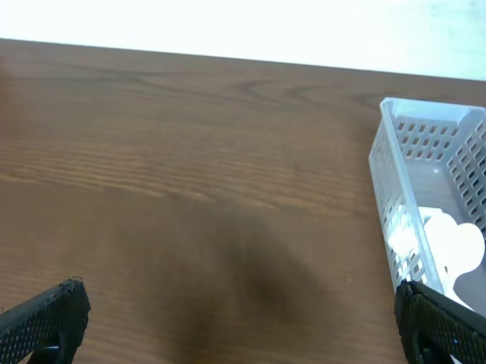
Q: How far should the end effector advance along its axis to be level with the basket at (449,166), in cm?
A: Moving straight along its axis, the tool tip reaches the level of the basket at (449,166) after 32.7 centimetres.
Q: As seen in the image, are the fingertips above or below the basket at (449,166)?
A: In the image, the fingertips are below the basket at (449,166).
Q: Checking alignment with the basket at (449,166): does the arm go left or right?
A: With respect to the fingers, the basket at (449,166) is located on the right.
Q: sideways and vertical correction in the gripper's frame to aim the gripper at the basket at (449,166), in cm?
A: The in-plane displacement from the gripper axis to the basket at (449,166) amounts to 27.8 centimetres right and 9.8 centimetres down.
